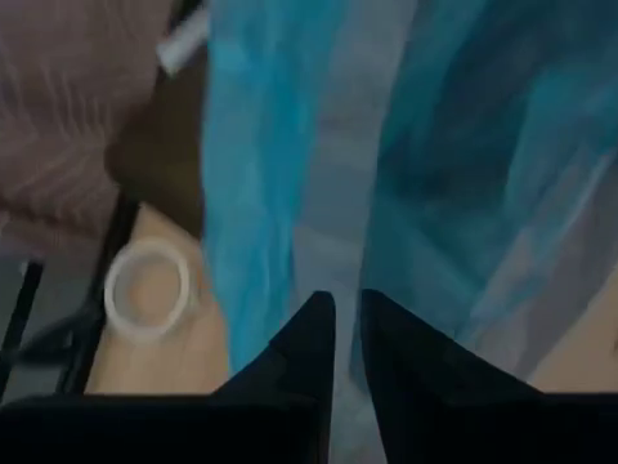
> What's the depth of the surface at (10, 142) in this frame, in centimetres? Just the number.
92.9
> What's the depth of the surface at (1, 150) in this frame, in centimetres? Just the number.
90.7
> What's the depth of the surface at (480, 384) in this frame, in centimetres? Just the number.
6.0
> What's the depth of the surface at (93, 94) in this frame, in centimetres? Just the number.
113.8
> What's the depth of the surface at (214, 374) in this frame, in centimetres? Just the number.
40.6
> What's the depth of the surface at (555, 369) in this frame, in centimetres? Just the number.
33.5
